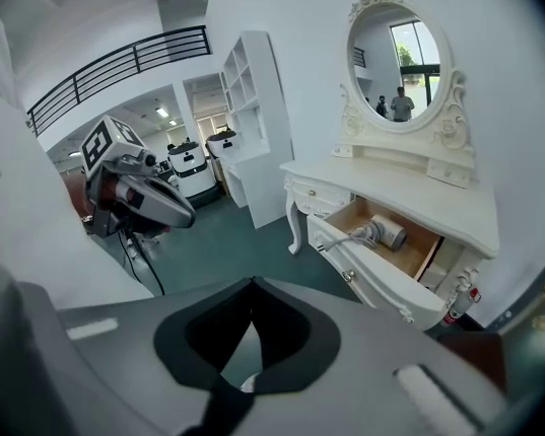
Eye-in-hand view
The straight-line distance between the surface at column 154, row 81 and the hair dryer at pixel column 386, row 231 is 13.3 ft.
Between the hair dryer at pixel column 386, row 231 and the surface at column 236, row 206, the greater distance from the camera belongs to the surface at column 236, row 206.
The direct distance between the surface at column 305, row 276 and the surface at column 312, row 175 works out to 2.6 ft.
